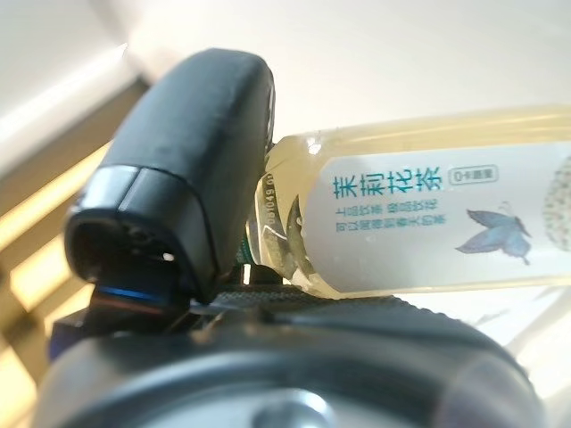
Quick one: the spot at (116, 210) nearer the lens than the spot at (420, 189)? Answer yes or no. -> Yes.
Let me know the depth of the bottle seen at (428, 214). (Unit: inches) -> 3.2
